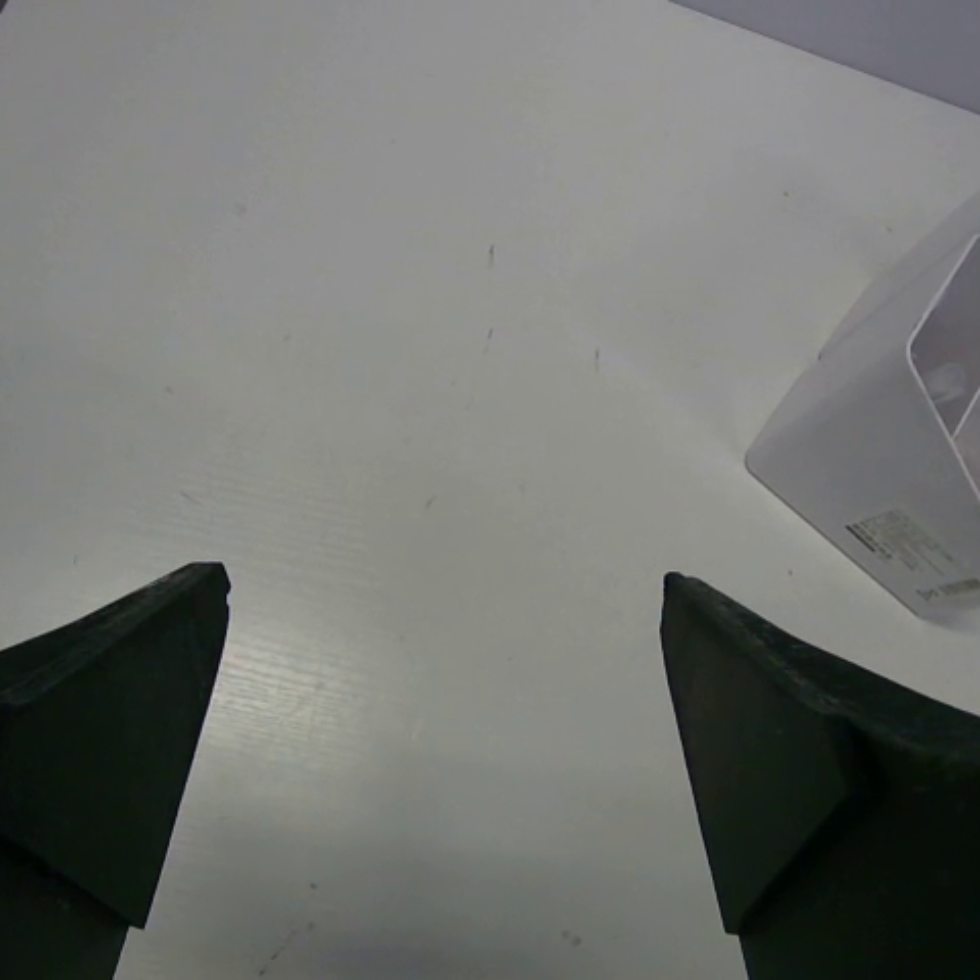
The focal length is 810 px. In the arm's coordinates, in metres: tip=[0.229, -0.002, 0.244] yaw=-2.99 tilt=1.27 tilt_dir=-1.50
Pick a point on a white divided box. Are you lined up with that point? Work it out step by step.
White divided box: pixel (942, 433)
Spot straight below the gripper: (330, 717)
Error right in the picture ≈ 0.249 m
Error up in the picture ≈ 0.118 m
Picture right, in the arm's axes = (cos(yaw), sin(yaw)) = (cos(-2.99), sin(-2.99)) = (-0.989, -0.151)
Picture up, in the arm's axes = (-sin(yaw), cos(yaw)) = (0.151, -0.989)
Move = error right * picture right + error up * picture up = 0.249 * (-0.989, -0.151) + 0.118 * (0.151, -0.989) = (-0.228, -0.154) m
New position = tip + move = (0.229, -0.002) + (-0.228, -0.154) = (0.001, -0.156) m
Distance to move = sqrt((-0.228)^2 + (-0.154)^2) = 0.275 m
Lined up (within 0.02 m)? 0.275 >= 0.02, so no
